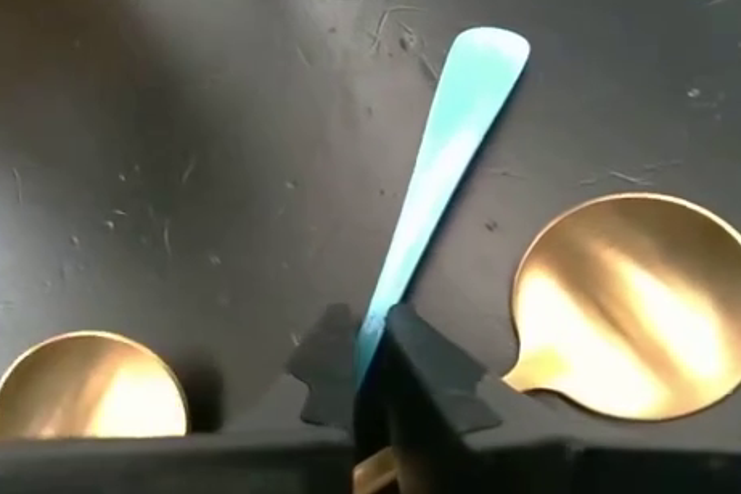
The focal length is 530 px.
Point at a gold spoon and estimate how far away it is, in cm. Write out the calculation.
Position in the image: (642, 295)
Opposite edges: (614, 415), (668, 196)
Apparent size = sqrt((668 - 614)^2 + (415 - 196)^2) = 226 px
True size ≈ 4.0 cm
Depth = focal length * true size / apparent size = 530 * 4.0 / 226 = 9.4 cm
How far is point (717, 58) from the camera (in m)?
0.10
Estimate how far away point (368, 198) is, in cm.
11.4
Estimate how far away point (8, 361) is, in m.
0.13
